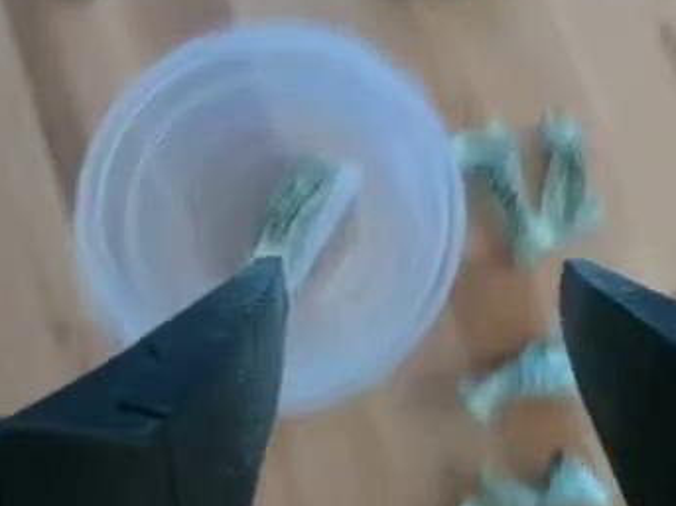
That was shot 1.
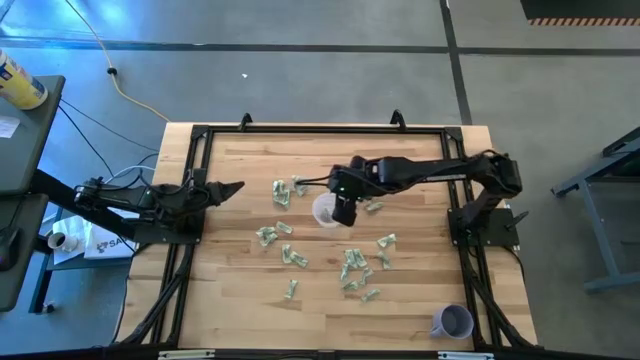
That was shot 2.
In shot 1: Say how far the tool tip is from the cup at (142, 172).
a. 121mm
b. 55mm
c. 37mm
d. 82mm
a

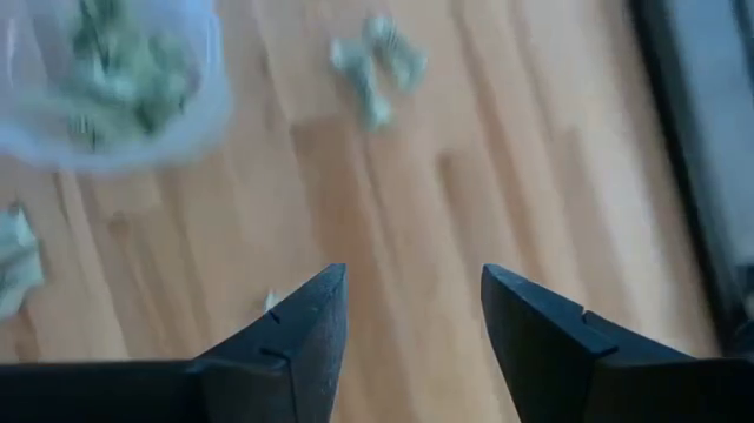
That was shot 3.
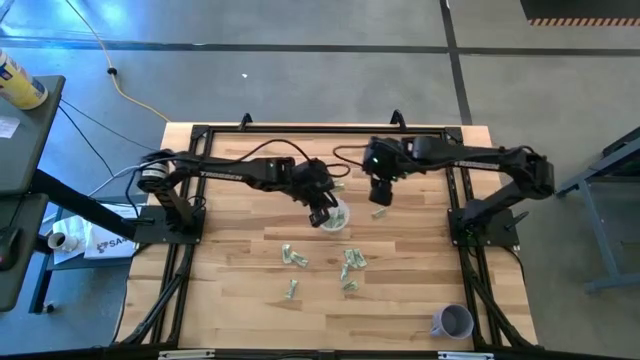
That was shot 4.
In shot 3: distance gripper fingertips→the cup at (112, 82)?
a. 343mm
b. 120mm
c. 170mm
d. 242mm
d

